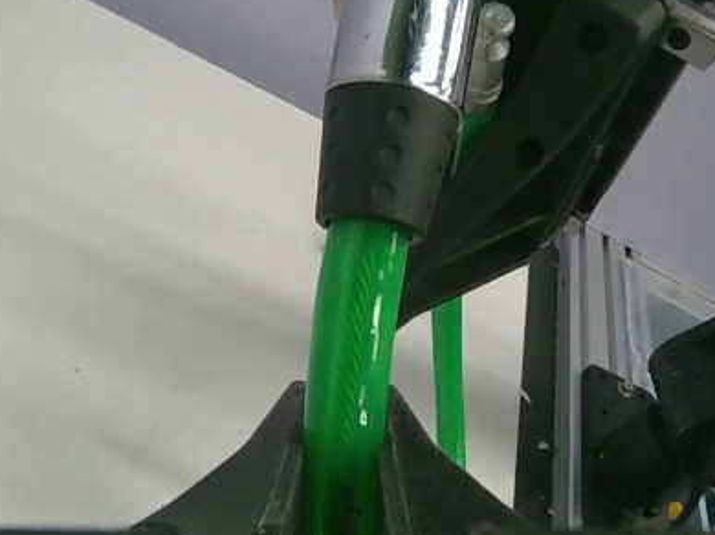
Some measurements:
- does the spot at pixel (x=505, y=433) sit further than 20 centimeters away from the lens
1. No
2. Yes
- 2
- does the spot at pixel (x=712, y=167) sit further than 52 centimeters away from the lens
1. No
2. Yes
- 2
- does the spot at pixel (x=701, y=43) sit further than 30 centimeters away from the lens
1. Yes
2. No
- 2
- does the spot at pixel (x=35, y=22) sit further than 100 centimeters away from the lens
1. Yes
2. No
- 2
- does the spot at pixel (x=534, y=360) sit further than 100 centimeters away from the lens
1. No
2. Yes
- 1
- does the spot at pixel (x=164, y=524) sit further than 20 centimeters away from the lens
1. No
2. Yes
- 1
